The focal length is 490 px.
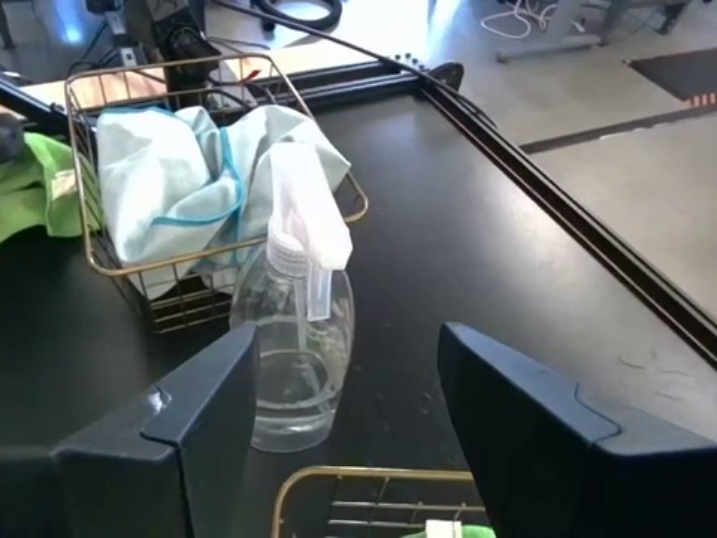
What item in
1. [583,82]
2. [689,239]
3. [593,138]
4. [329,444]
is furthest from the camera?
[583,82]

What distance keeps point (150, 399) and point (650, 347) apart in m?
0.552

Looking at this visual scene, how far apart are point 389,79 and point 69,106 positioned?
1.548 ft

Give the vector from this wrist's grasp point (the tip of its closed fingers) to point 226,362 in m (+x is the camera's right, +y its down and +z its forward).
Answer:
(-0.023, -0.002, -0.028)

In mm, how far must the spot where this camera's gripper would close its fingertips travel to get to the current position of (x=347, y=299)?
193

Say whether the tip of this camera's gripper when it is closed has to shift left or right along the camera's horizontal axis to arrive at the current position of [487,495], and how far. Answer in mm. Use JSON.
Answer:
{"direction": "right", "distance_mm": 23}

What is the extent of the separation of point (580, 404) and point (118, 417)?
6.4cm

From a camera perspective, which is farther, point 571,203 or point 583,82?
point 583,82

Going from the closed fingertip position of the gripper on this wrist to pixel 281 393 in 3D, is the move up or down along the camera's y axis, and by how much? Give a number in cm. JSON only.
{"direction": "down", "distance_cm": 6.4}

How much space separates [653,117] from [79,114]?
2843mm

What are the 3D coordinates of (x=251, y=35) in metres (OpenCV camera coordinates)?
(-0.622, -1.353, 2.756)

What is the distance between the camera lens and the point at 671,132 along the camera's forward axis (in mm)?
2548

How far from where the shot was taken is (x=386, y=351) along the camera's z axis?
0.459 metres

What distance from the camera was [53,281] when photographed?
455mm

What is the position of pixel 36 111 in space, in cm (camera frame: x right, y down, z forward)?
(-36.5, -17.9, 51.7)

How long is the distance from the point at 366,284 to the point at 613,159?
2.214 m

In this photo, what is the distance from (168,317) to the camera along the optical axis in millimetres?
432

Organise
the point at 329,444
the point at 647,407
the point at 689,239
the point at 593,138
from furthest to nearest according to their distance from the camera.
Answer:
1. the point at 593,138
2. the point at 689,239
3. the point at 647,407
4. the point at 329,444

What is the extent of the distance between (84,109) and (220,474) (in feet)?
2.137

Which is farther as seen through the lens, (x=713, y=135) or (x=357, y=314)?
(x=713, y=135)

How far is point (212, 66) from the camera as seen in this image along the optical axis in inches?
22.71

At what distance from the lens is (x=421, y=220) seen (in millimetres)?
585

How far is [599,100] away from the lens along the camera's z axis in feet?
8.796

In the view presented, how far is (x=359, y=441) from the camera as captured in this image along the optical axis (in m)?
0.399

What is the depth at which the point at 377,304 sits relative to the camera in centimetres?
49.4

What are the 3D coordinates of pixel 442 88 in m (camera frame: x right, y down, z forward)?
(0.128, -0.279, 0.765)

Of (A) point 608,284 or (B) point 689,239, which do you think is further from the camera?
(B) point 689,239
